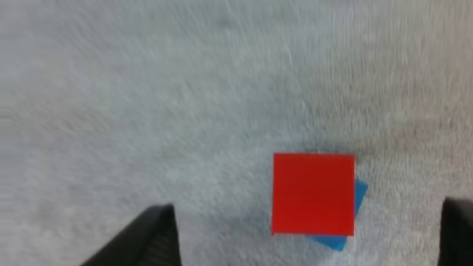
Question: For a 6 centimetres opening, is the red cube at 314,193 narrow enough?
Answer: Yes

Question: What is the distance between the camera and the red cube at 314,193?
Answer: 24.9 centimetres from the camera.

